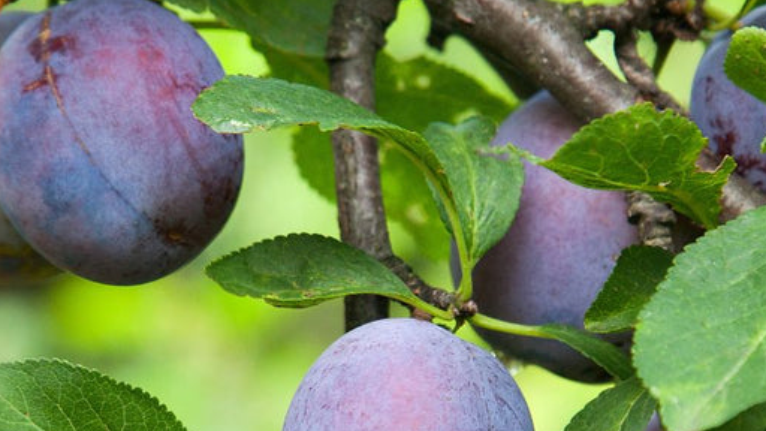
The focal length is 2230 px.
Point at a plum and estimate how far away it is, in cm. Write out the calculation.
Pixel: (108, 139)
Opposite edges: (66, 3), (151, 280)
Size in pixels = sqrt((151 - 66)^2 + (280 - 3)^2) = 290 px
Physical size: about 5.1 cm
Distance from the camera = focal length * physical size / size in pixels = 2230 * 5.1 / 290 = 39.2 cm
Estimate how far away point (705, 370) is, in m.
0.308
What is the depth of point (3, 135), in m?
0.392
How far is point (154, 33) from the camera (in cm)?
39.5
